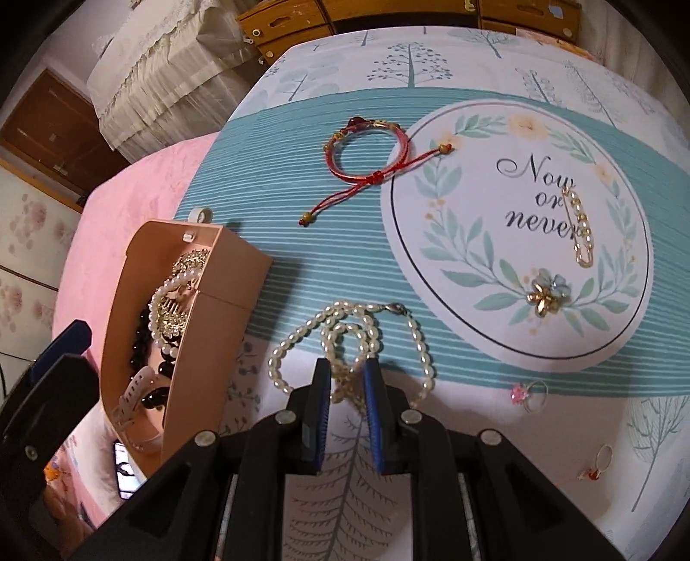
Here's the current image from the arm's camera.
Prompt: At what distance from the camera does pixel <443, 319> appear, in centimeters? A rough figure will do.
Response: about 13 centimetres

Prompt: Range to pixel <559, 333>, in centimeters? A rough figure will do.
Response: about 10 centimetres

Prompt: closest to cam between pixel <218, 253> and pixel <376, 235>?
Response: pixel <218, 253>

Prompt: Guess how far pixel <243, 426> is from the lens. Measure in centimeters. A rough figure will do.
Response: about 15 centimetres

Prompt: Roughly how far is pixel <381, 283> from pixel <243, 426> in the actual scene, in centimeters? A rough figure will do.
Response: about 12 centimetres

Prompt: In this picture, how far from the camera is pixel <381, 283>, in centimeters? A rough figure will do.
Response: about 14 centimetres

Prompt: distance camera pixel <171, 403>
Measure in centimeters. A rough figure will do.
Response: about 11 centimetres

